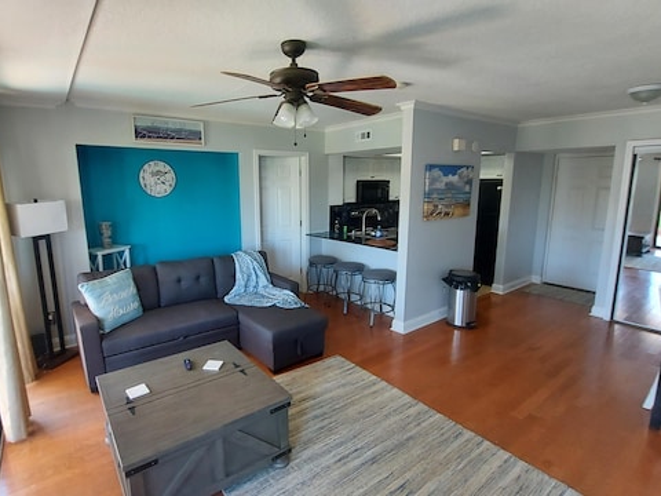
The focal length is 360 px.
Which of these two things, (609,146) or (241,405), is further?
(609,146)

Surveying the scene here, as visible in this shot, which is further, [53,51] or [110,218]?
[110,218]

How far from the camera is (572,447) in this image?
249 cm

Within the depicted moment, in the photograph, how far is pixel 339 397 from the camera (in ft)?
9.38

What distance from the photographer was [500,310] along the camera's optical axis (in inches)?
194

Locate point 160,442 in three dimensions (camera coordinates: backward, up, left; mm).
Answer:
(-1703, -949, 833)

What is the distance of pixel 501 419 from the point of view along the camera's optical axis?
8.94 feet

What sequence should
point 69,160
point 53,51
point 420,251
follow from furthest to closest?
point 420,251 > point 69,160 > point 53,51

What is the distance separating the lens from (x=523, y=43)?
2.12m

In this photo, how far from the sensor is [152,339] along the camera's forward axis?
2.97 meters

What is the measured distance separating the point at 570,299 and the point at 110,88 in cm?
606

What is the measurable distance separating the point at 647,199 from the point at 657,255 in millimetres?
1094

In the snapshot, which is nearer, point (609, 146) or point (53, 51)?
point (53, 51)

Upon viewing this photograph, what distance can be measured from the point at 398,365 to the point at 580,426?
132cm

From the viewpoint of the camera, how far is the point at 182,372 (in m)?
2.29

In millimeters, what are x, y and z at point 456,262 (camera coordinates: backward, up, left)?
(-4598, -177, -1502)

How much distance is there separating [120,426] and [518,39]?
2917 mm

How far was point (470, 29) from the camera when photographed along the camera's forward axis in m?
1.89

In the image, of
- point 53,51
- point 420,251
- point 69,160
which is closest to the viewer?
point 53,51

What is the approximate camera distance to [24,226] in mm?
2722

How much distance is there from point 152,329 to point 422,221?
2.86 metres

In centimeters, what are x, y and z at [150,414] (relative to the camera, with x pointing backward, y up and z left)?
(-188, -90, 97)

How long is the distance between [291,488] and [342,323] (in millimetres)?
2393
